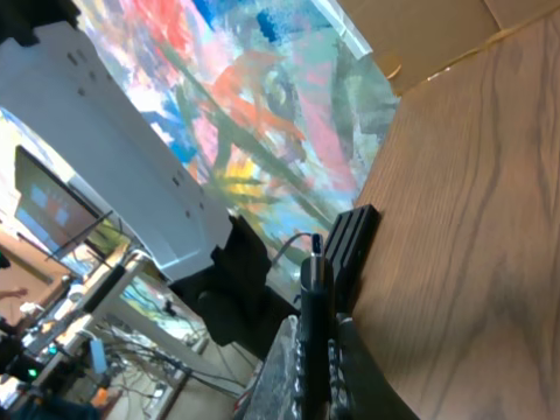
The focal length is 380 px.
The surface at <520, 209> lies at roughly 32.7 centimeters from the camera.
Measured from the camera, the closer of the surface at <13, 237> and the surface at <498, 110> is the surface at <498, 110>.
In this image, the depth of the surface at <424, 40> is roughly 65.6 centimeters.
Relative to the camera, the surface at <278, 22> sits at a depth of 78.7 centimeters.
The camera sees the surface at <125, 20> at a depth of 99.6 centimeters.
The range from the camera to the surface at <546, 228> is 29.4 centimeters.
